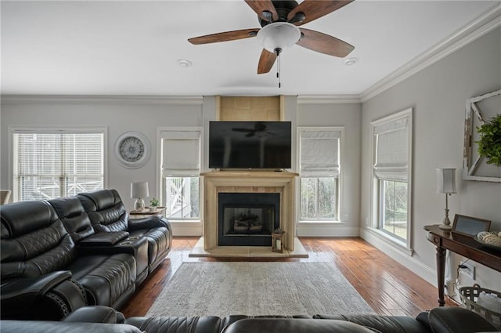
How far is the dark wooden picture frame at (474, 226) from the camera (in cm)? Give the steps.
Opposite edges: (452, 222), (489, 230)
Physical size ≈ 36.4 cm
Size in pixels = √((489 − 452)² + (230 − 222)²) = 38 px
Focal length ≈ 240 px
Depth = focal length × physical size / size in pixels = 240 × 36.4 / 38 = 229.9 cm
